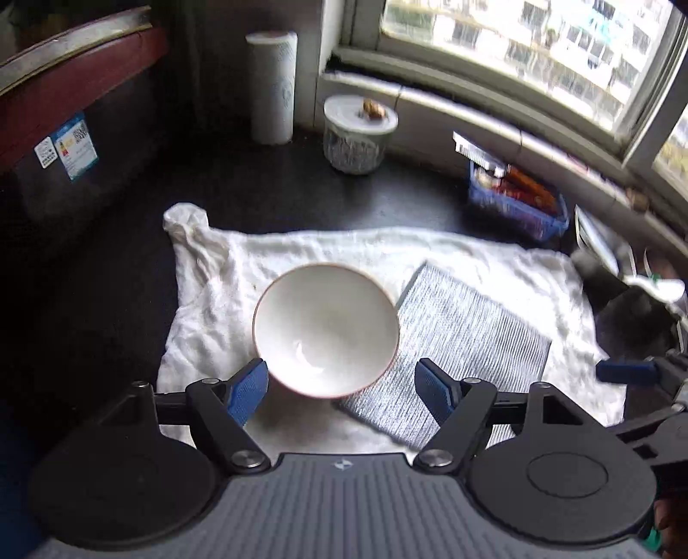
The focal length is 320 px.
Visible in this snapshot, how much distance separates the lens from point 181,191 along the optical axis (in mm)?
390

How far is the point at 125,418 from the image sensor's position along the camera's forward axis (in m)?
0.075

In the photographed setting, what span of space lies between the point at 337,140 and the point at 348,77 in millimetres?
140

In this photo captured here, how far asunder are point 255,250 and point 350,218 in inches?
4.90

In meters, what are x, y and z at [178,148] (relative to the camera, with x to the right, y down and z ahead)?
(-0.269, -0.225, 0.443)

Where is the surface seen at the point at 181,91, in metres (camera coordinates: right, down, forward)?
(-0.262, -0.316, 0.405)

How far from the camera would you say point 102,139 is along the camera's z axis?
0.260m

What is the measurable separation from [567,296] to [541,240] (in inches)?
3.85

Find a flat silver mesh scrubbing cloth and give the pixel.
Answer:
(456, 348)

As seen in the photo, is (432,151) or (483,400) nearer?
(483,400)

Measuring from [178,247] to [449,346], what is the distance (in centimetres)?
31.5

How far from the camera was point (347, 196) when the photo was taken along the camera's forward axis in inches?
16.43

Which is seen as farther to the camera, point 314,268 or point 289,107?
point 289,107

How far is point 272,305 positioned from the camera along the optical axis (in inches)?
10.06

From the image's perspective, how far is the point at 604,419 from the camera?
0.270 m

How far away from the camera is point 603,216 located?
40.9cm

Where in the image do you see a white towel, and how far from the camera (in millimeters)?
(301, 254), 352 millimeters

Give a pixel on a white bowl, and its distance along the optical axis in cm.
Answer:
(326,328), 28.1 cm

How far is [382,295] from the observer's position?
0.266 m

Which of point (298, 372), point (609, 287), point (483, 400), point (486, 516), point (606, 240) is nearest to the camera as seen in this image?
point (486, 516)
